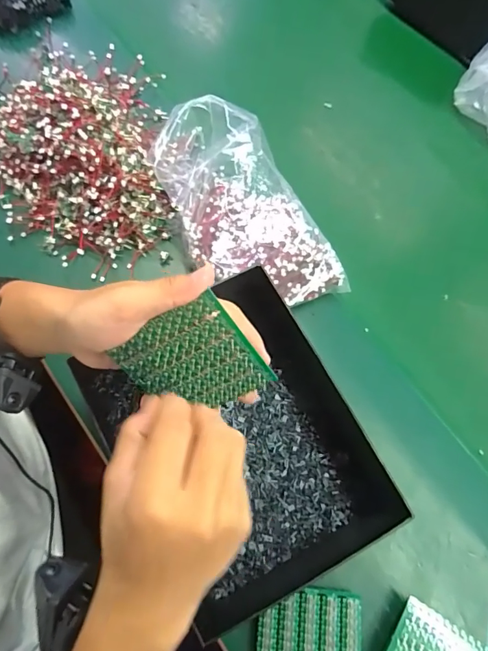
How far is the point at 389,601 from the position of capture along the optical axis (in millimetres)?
380

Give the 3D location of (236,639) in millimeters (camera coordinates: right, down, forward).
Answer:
(-8, 277, 347)

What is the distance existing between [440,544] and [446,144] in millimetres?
514

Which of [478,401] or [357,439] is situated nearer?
[357,439]

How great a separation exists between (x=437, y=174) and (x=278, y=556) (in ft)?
1.816

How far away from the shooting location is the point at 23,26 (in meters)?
0.556

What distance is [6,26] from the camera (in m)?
0.549

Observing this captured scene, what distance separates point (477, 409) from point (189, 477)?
0.576 metres

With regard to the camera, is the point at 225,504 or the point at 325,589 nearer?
the point at 225,504

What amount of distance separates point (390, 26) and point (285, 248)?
0.495 meters

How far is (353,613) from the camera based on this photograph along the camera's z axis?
0.360 m

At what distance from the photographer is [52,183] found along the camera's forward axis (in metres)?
0.466

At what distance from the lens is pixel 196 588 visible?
0.206m

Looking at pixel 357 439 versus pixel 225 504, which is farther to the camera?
pixel 357 439

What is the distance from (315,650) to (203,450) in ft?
0.872

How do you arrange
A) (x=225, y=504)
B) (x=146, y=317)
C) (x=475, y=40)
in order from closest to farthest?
1. (x=225, y=504)
2. (x=146, y=317)
3. (x=475, y=40)

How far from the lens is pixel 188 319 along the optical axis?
0.842 feet

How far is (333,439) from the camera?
0.375m

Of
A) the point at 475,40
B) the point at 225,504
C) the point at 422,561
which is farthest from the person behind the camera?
the point at 475,40

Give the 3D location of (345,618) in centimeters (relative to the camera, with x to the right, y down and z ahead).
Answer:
(8.5, 25.7, 35.8)

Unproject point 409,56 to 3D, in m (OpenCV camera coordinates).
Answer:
(0.238, -0.396, 0.705)

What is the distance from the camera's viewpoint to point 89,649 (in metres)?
0.206
